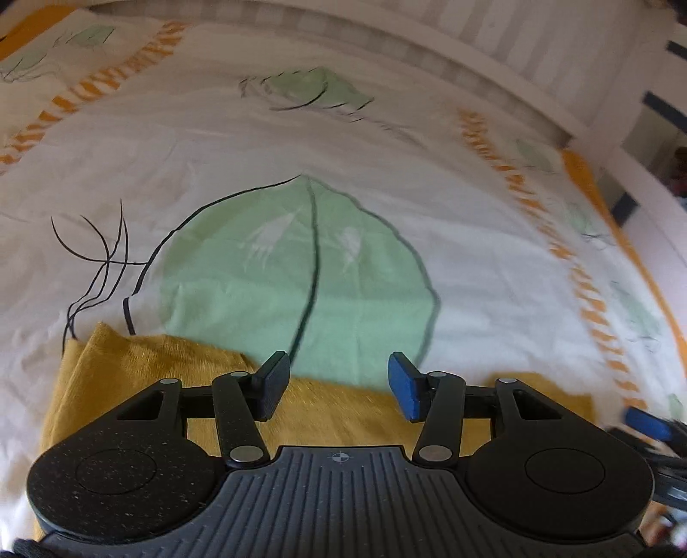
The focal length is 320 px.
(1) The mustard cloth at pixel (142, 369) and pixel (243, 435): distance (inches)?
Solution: 5 in
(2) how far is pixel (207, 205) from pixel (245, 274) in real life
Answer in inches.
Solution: 3 in
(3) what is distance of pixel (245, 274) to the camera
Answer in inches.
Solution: 9 in
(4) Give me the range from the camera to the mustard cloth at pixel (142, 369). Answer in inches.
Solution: 6 in
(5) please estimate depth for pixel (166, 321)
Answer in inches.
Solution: 7 in
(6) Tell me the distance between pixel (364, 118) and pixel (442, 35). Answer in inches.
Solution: 19 in
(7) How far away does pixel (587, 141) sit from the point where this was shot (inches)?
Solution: 31 in
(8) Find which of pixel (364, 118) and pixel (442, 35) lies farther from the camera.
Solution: pixel (442, 35)
